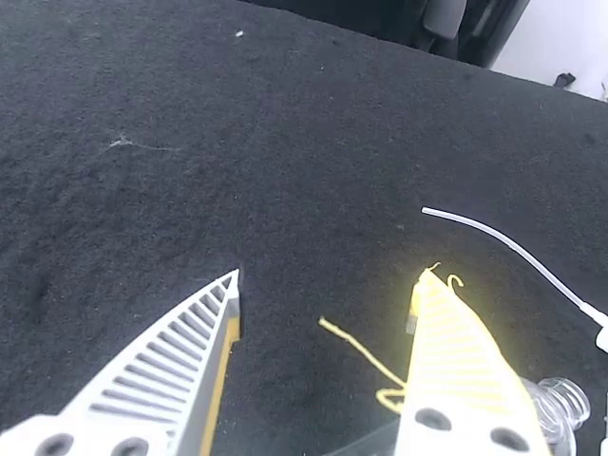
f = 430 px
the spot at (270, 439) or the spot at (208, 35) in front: The spot at (270, 439)
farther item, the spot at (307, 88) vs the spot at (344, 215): The spot at (307, 88)
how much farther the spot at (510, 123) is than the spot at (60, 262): 126mm
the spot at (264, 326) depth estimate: 202mm
